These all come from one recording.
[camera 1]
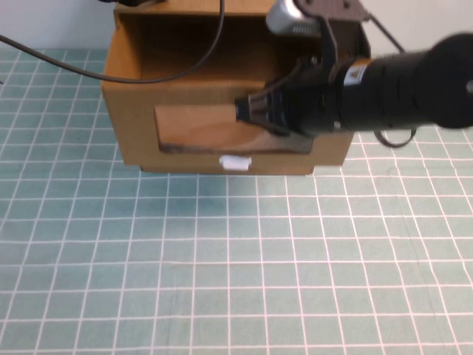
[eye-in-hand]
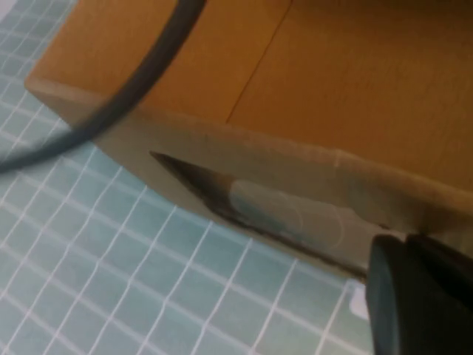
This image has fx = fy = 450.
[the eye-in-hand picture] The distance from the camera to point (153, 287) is 436 mm.
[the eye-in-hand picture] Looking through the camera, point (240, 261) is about 417 mm away.
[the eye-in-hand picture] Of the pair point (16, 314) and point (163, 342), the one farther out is point (16, 314).
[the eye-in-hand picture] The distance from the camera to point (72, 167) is 551 mm.
